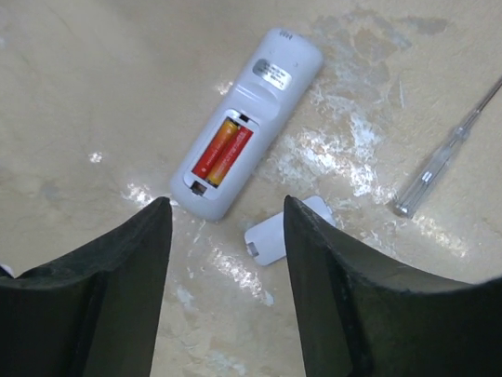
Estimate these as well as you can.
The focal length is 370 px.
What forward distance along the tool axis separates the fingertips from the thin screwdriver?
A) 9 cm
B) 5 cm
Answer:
B)
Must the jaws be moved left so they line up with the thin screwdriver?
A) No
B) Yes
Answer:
A)
